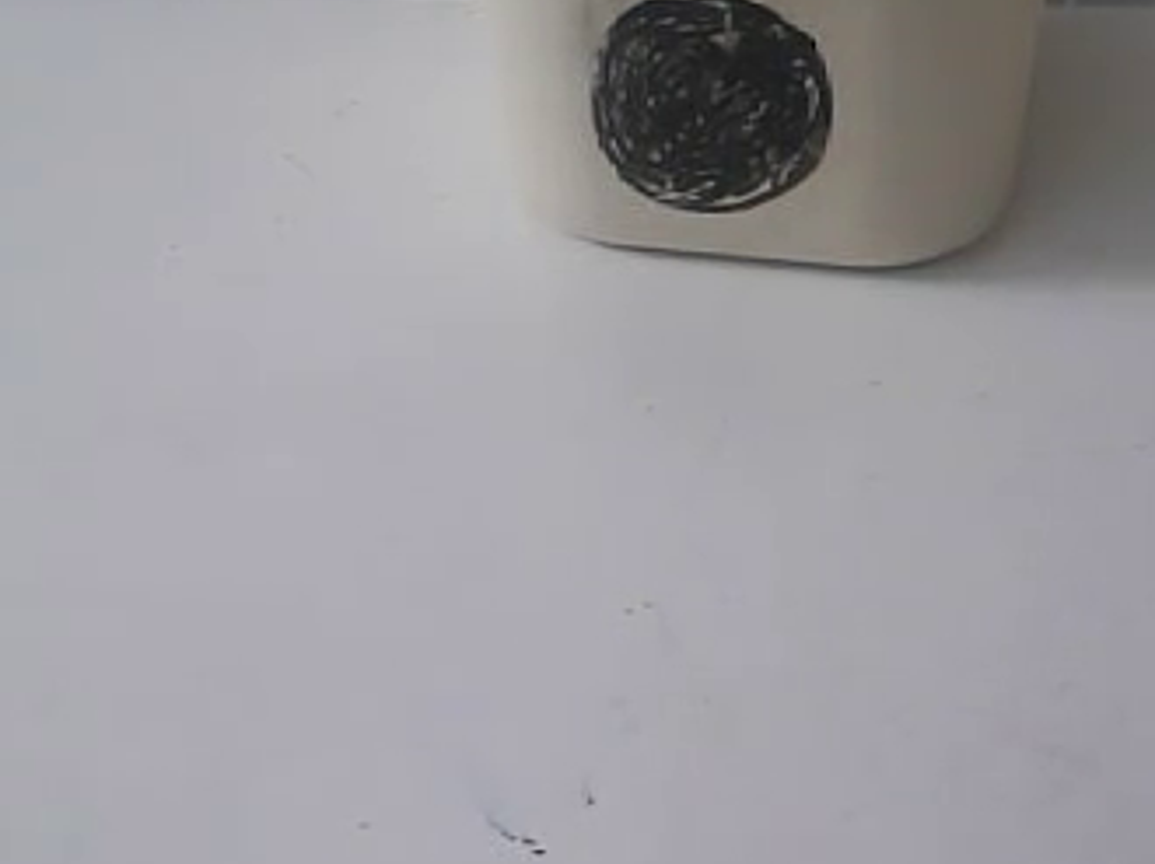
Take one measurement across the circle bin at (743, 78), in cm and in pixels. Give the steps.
True span ≈ 14.7 cm
Edge pixels: (498, 59), (1030, 59)
Span in pixels = 1030 - 498 = 532 px
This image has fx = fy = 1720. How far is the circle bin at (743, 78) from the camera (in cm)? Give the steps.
Depth = focal length · true span / span in pixels = 1720 · 14.7 / 532 = 47.5 cm
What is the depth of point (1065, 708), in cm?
36.1
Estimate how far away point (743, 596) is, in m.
0.39
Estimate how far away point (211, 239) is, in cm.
51.9
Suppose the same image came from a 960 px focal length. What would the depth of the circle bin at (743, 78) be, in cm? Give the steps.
Depth = focal length · true span / span in pixels = 960 · 14.7 / 532 = 26.5 cm
